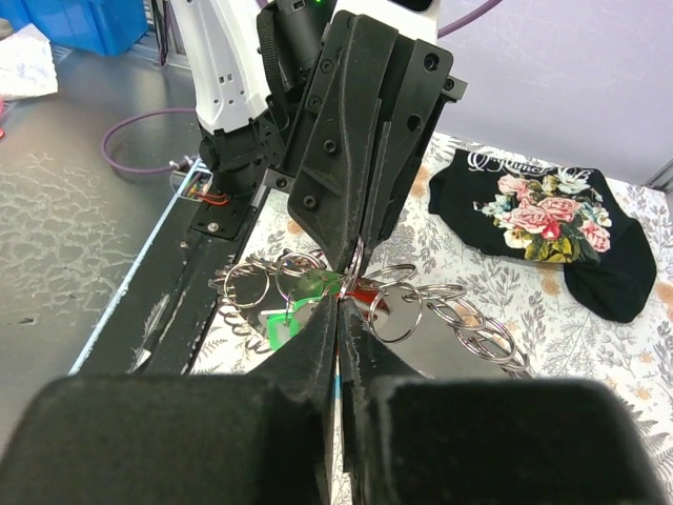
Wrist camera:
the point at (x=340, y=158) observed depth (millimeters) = 203
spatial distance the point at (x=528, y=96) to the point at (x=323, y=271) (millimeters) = 742
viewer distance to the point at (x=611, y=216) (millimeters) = 671
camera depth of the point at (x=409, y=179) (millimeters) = 226
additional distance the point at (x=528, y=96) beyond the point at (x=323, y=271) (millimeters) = 582
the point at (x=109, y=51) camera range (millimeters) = 788
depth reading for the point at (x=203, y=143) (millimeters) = 558
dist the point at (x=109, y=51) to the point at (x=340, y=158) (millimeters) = 815
